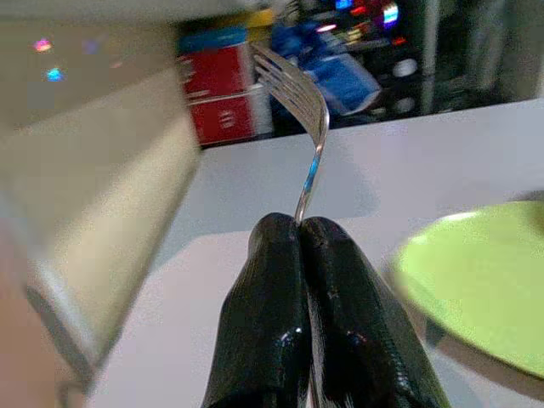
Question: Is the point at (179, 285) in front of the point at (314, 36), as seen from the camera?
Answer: Yes

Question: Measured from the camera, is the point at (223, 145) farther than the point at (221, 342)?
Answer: Yes

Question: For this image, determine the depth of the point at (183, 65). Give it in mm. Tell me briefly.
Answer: 790 mm from the camera.

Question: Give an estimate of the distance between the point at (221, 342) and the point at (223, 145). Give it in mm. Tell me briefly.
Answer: About 804 mm.

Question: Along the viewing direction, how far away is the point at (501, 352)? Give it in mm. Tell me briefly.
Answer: Maybe 224 mm.

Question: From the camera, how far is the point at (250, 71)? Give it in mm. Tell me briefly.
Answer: It's roughly 795 mm from the lens.

